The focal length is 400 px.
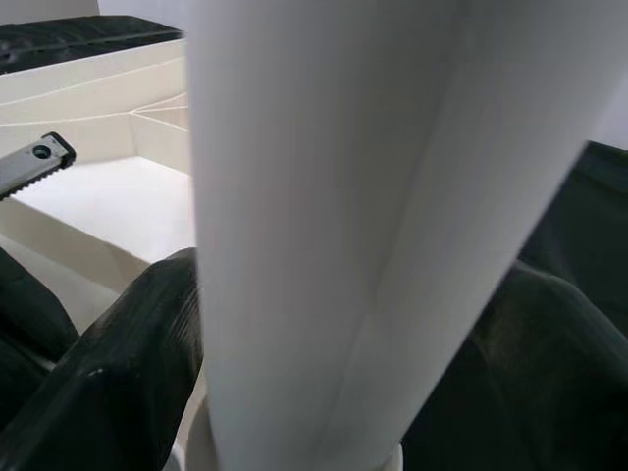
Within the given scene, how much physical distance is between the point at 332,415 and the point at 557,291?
0.04 m

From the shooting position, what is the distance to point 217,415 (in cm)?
7.3

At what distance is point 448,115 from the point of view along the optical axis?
51 millimetres

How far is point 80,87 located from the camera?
0.36 meters

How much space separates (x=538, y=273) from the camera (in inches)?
2.94

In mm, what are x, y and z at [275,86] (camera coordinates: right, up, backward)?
(-5, 19, -50)

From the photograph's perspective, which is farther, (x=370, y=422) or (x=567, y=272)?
(x=567, y=272)

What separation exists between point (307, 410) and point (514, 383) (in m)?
0.04

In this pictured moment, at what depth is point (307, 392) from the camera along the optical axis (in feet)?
0.20

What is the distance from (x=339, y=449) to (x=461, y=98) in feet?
0.20

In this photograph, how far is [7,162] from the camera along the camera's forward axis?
0.12 meters

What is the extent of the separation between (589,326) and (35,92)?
0.42 m

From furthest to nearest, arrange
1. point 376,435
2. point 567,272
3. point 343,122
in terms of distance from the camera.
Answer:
point 567,272 → point 376,435 → point 343,122

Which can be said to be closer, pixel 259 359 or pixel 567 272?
pixel 259 359

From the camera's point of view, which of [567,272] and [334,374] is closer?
[334,374]

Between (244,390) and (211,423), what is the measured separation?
0.02 m

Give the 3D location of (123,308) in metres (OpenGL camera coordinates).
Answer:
(-0.031, -0.013, -0.064)

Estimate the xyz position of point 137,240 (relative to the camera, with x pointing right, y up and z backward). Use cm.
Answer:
(-10.0, -0.6, -22.4)

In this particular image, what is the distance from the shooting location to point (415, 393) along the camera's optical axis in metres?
0.07

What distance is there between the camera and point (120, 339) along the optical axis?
0.06 metres

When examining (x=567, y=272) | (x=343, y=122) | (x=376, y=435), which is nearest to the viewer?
(x=343, y=122)

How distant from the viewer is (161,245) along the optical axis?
8.75 inches
